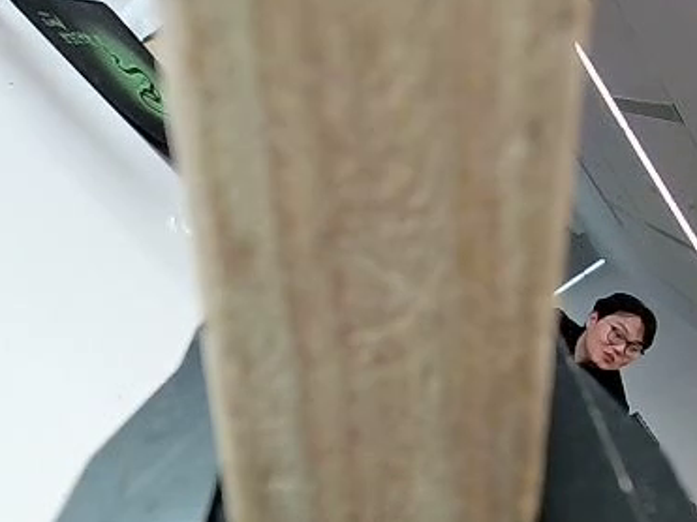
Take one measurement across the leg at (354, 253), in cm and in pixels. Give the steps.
Actual span ≈ 3.2 cm
Edges: (196, 253), (564, 253)
Apparent span = 564 - 196 = 368 px
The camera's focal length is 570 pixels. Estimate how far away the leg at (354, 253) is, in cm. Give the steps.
Distance from the camera = focal length · actual span / apparent span = 570 · 3.2 / 368 = 5.0 cm
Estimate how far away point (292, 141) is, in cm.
4.5
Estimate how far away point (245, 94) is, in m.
0.043
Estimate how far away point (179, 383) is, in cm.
7.1
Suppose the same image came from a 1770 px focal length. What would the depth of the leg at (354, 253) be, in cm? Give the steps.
Distance from the camera = focal length · actual span / apparent span = 1770 · 3.2 / 368 = 15.4 cm
